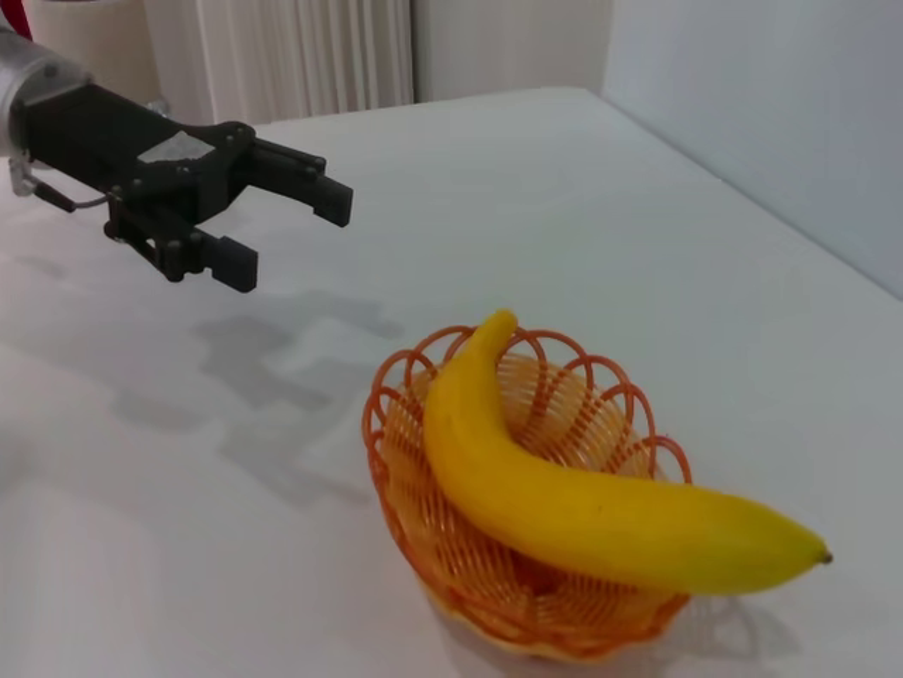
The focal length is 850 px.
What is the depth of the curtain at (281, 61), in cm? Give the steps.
True size: about 34.8 cm
Endpoints: (205, 61), (411, 61)
Size in pixels = 411 - 205 = 206 px
Depth = focal length * true size / size in pixels = 850 * 34.8 / 206 = 143.6 cm
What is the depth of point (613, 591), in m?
0.327
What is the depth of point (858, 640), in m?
0.324
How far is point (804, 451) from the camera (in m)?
0.407
